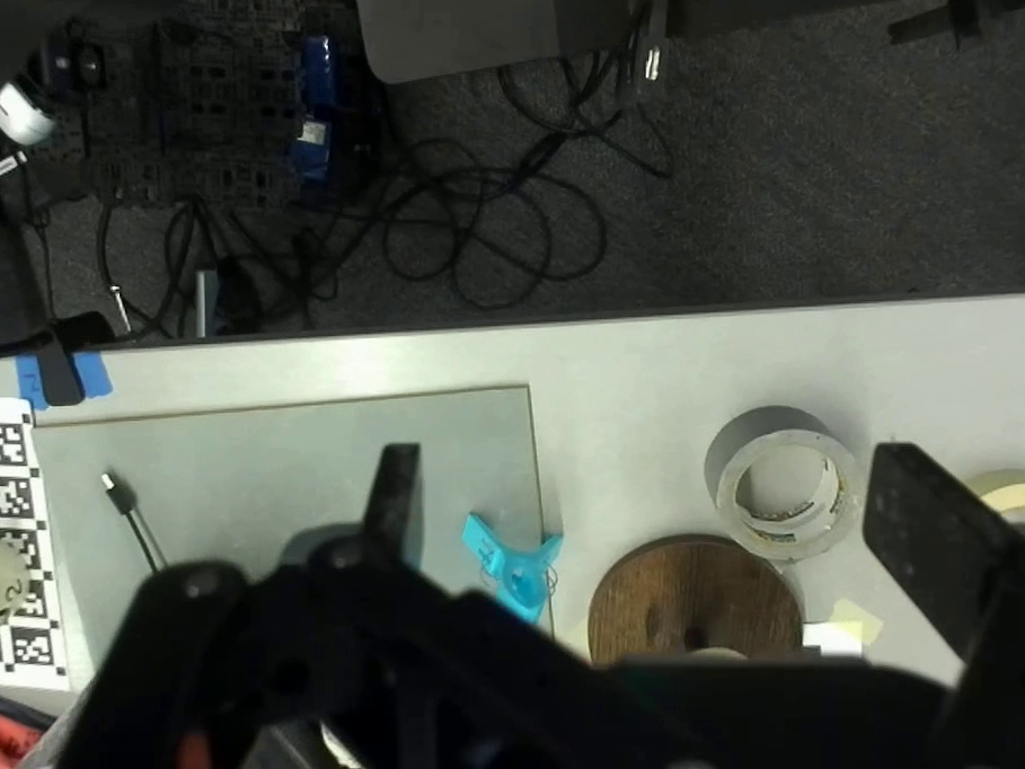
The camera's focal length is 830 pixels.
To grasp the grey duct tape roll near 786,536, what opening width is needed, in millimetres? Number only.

101

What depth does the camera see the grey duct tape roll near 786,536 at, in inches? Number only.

24.4

